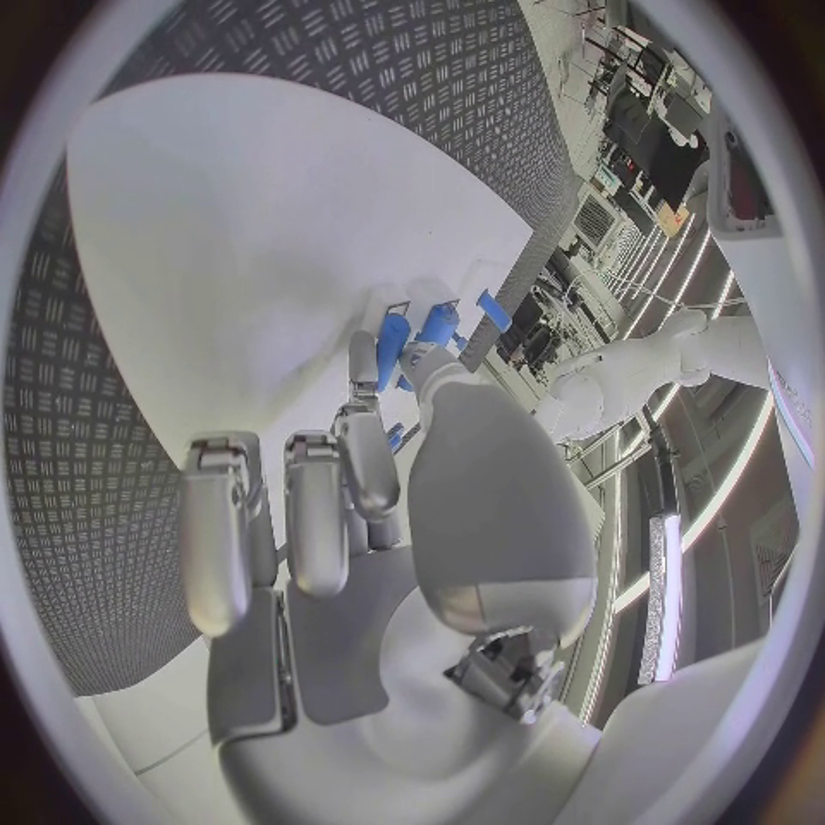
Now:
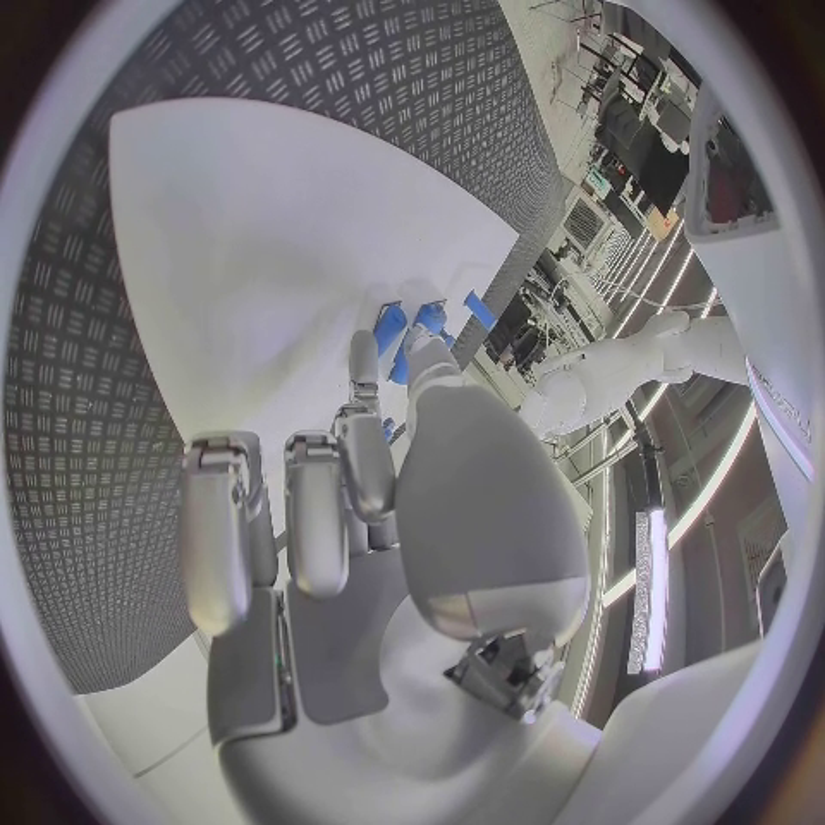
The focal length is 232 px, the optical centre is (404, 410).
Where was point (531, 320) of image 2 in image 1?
[543, 319]
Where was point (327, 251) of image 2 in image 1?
[323, 247]
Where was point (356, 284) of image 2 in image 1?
[359, 284]
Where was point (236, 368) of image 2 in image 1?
[225, 382]
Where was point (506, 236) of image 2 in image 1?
[521, 232]
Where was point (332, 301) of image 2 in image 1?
[332, 304]
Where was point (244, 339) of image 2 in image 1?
[232, 350]
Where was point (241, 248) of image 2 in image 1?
[220, 247]
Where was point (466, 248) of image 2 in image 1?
[479, 244]
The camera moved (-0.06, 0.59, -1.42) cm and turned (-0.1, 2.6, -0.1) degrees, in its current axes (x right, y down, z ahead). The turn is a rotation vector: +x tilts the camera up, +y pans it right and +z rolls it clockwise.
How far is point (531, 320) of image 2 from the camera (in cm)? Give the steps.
Same point in image 1: (543, 319)
Lens distortion: too large to triangulate
Depth ≈ 160.8 cm
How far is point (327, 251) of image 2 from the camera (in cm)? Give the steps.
Same point in image 1: (323, 247)
Lens distortion: too large to triangulate
Depth ≈ 9.3 cm
